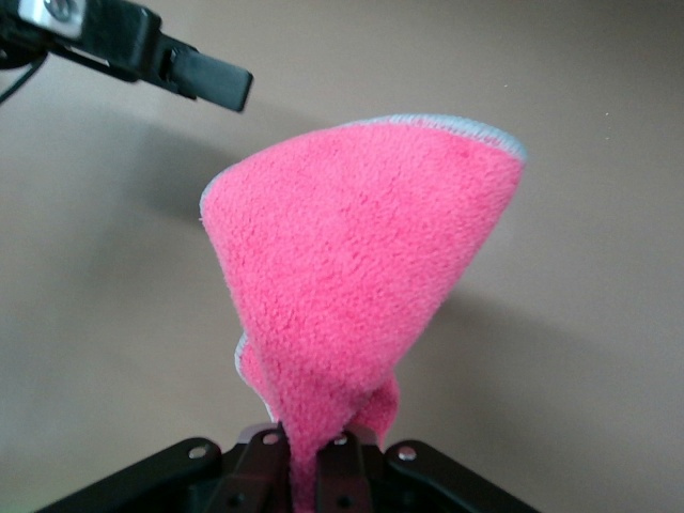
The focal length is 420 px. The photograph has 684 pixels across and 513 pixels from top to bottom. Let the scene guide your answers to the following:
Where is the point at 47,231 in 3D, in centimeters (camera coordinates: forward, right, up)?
(53.2, -38.6, 3.5)

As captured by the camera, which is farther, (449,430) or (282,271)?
(449,430)

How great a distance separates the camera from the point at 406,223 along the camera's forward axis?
0.141 m

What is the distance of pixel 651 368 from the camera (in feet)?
1.177

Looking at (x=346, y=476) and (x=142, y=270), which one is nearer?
(x=346, y=476)

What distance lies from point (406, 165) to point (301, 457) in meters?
0.101

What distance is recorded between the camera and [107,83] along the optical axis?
53.5 centimetres

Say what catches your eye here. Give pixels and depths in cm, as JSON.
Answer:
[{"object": "towel", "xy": [353, 290], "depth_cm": 13.7}]

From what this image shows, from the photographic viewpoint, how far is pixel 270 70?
0.480 metres

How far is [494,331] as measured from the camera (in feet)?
1.299

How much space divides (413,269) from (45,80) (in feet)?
2.154

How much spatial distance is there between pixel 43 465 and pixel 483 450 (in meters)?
0.519

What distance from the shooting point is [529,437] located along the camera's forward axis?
38.1 centimetres

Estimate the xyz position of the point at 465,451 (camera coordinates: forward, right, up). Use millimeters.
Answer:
(395, 116, -186)

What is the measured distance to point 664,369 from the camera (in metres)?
0.356

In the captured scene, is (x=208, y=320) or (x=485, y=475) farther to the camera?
(x=208, y=320)

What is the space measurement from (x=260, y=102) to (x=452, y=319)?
0.325 meters

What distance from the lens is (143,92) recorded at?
522 millimetres
